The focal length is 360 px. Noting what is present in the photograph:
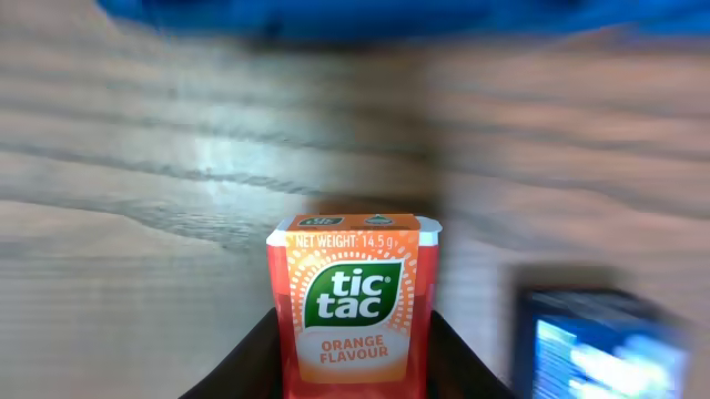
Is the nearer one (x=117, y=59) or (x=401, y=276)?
(x=401, y=276)

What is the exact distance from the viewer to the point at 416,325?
0.077m

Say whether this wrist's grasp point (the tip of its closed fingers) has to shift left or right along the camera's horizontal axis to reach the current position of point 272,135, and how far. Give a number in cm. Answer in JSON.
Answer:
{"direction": "left", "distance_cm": 2.3}

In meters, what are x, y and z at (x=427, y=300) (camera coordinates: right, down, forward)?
(0.017, 0.022, 0.077)

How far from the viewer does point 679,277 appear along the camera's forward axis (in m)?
0.118

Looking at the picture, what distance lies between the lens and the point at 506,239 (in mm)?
116

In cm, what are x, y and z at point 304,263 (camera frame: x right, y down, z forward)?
(-0.9, 1.3, 7.4)

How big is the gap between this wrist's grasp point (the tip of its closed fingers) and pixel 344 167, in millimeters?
49

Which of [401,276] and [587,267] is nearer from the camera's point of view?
[401,276]

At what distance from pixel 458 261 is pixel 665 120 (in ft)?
0.250

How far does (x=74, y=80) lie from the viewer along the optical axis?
108mm

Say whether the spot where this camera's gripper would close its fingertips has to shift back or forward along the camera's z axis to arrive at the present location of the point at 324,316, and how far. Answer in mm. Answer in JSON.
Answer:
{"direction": "back", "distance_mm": 21}

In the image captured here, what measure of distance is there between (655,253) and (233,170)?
139 millimetres

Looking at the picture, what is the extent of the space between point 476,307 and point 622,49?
9.1 cm

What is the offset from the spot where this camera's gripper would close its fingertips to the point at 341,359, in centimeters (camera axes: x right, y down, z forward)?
(-0.2, -0.2, -2.0)

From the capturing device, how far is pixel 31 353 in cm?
12.2

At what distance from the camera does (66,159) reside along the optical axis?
4.39 inches

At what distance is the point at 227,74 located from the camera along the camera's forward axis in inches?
4.24

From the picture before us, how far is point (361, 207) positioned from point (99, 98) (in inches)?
3.42

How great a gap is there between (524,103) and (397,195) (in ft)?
0.156

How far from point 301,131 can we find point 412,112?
3.4 cm

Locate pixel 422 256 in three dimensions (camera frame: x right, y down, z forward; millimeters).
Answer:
(16, 12, 75)

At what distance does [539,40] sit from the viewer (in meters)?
0.106

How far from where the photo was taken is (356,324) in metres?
0.076
